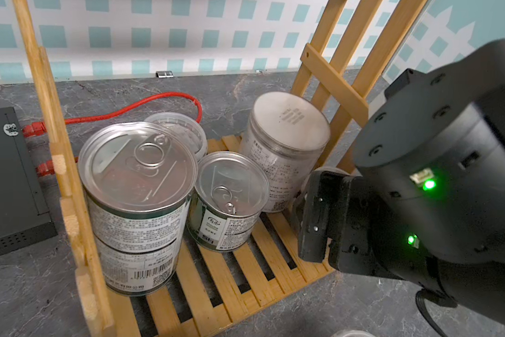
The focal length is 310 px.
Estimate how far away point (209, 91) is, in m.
0.509
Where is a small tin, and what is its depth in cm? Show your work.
Position in the image: (231, 195)
Edge pixels: (219, 250), (238, 154)
Apparent span = √((238 - 219)² + (250 - 154)²) = 98 px
Actual span ≈ 9.2 cm
Distance from the camera = focal length · actual span / apparent span = 310 · 9.2 / 98 = 29.1 cm
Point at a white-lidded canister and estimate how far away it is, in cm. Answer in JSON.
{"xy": [286, 134], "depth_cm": 29.3}
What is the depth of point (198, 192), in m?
0.272
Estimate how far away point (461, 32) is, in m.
0.638
